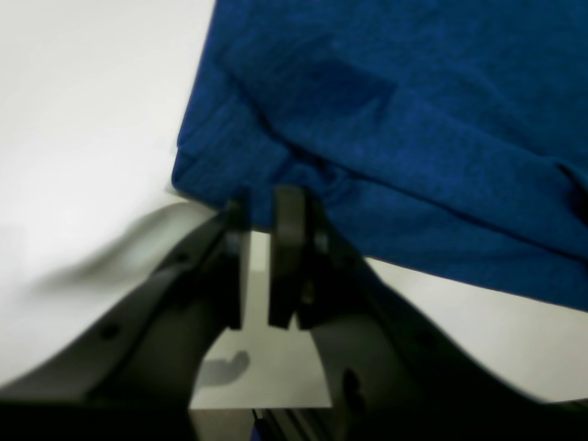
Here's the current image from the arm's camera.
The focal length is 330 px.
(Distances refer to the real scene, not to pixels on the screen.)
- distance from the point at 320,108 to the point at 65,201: 115 millimeters.
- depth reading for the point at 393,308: 69 millimeters.
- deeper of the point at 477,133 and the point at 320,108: The point at 477,133.
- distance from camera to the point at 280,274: 97 millimeters.
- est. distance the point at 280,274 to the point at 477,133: 159 millimeters.
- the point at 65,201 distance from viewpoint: 127 millimeters.
